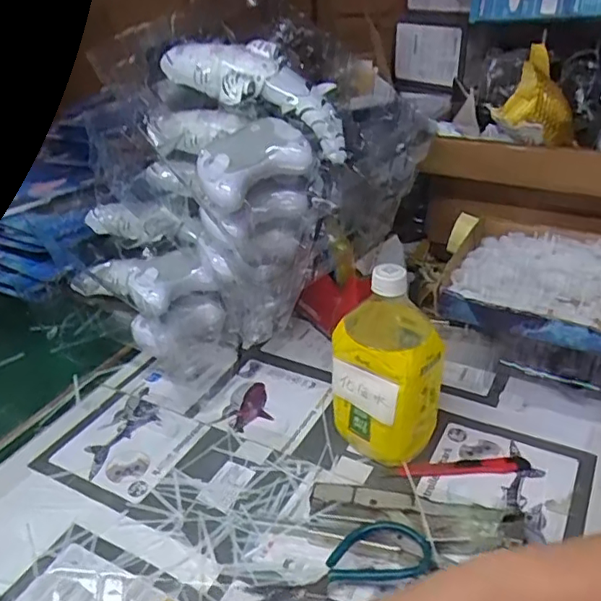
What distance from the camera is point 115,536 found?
53.1 centimetres

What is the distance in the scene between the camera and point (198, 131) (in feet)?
2.23

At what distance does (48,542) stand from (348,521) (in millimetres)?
276

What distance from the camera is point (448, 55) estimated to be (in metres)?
0.92

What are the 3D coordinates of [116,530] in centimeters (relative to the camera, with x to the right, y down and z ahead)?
(-17.0, 21.3, 53.7)

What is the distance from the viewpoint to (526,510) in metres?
0.54

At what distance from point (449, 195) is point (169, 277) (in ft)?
1.41

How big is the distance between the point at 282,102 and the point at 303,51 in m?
0.09

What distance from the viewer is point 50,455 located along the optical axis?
0.62 meters

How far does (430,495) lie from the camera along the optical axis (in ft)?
1.82

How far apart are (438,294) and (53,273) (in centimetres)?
53.0

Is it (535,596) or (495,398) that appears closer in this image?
(535,596)

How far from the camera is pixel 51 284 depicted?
81.0 cm

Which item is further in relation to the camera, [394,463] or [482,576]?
[394,463]

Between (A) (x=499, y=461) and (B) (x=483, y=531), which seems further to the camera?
(A) (x=499, y=461)

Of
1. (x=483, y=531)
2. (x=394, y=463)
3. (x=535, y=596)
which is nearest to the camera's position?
(x=535, y=596)

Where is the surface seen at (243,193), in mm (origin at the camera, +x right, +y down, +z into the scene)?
(-54, -101, 549)

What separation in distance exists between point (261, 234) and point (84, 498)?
31.3 cm

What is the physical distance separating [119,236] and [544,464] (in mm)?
572

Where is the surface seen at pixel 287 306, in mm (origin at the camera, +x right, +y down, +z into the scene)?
(-14, 7, 634)

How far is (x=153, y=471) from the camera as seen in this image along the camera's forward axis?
0.60m

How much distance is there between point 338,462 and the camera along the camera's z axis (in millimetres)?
591

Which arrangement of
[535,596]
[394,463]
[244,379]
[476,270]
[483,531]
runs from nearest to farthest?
[535,596]
[483,531]
[394,463]
[476,270]
[244,379]
